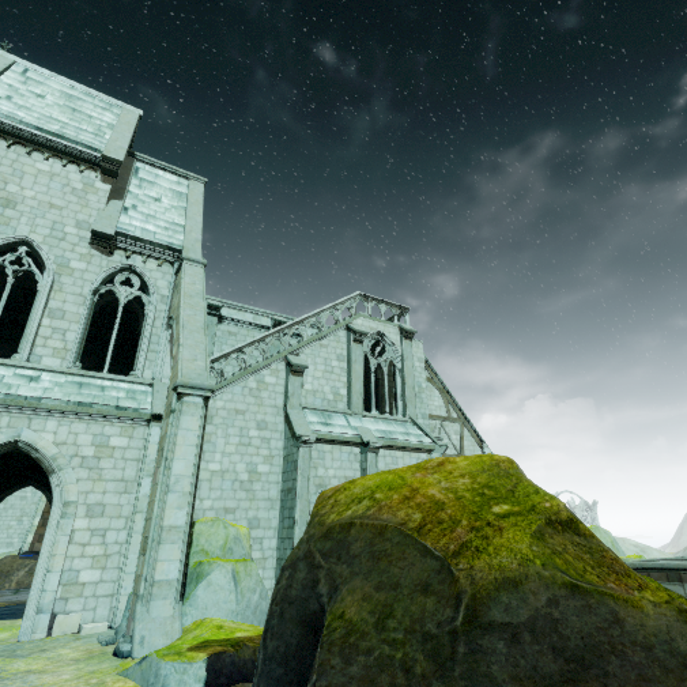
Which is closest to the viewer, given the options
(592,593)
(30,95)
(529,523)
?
(592,593)

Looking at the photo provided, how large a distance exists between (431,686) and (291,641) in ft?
8.38

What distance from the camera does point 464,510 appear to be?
5529 mm

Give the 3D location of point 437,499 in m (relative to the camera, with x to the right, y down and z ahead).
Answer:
(1.30, 2.13, 5.91)

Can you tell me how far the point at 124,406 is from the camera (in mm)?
14389

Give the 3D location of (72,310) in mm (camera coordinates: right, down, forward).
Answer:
(-9118, -1112, 15500)

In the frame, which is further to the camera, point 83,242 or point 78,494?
point 83,242

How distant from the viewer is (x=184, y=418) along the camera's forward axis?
11.2m

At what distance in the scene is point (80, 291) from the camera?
52.0 feet

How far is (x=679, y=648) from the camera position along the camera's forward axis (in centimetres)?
354

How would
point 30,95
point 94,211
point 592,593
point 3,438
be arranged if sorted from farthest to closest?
point 30,95 → point 94,211 → point 3,438 → point 592,593

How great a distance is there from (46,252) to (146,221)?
12.5 ft

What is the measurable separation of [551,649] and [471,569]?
919mm

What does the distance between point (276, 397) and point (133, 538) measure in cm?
726

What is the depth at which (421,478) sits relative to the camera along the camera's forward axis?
6.70 meters

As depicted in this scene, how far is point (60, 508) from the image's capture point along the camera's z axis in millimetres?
12901

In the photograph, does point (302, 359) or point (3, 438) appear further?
point (302, 359)

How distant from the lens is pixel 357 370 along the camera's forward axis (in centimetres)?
2091

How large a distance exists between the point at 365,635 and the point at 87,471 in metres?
12.0

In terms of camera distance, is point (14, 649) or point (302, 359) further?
point (302, 359)

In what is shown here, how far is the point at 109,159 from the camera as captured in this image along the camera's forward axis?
17.3m

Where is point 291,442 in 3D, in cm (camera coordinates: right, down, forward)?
(-197, 392, 1750)

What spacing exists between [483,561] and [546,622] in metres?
0.77
